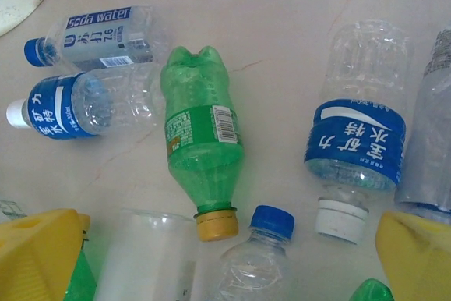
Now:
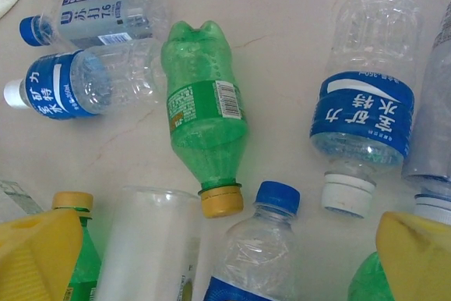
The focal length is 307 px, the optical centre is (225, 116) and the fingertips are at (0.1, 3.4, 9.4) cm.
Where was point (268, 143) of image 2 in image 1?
[264, 166]
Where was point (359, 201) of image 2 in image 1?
[352, 228]
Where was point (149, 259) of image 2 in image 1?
[143, 284]
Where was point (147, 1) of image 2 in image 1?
[148, 26]
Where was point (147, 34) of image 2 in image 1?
[148, 57]
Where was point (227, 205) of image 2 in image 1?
[222, 229]
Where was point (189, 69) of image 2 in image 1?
[187, 93]
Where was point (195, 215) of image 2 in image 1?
[190, 239]
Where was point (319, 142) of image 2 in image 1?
[313, 167]
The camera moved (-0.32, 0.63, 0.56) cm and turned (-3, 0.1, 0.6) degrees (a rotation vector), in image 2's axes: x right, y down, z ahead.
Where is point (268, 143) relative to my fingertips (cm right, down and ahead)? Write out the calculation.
In image 1: (264, 166)
Lens distortion: small
Without the rotation = (264, 166) rotated by (3, -0.1, -0.6) degrees = (264, 149)
Disparity in y = 149 − 143 = 6 px, too small to triangulate
Depth ≈ 25.9 cm
Right of the camera = (x − centre x) × depth / focal length = (268 − 225) × 25.9 / 307 = 3.6 cm
Down from the camera = (y − centre y) × depth / focal length = (143 − 116) × 25.9 / 307 = 2.3 cm
Offset = (right, down, depth) − fingertips = (3.6, 2.3, 25.9) − (0.1, 3.4, 9.4) = (3.5, -1.1, 16.5) cm
Between the fingers? no
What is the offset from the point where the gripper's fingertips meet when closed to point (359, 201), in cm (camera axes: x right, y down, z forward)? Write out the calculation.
In image 1: (352, 228)
Lens distortion: small
Without the rotation = (352, 228) rotated by (3, -0.1, -0.6) degrees = (350, 209)
Disparity in x = 350 − 359 = -9 px, too small to triangulate
Depth ≈ 18.6 cm
Right of the camera = (x − centre x) × depth / focal length = (359 − 225) × 18.6 / 307 = 8.1 cm
Down from the camera = (y − centre y) × depth / focal length = (201 − 116) × 18.6 / 307 = 5.1 cm
Offset = (right, down, depth) − fingertips = (8.1, 5.1, 18.6) − (0.1, 3.4, 9.4) = (8.0, 1.7, 9.2) cm
Between the fingers? no
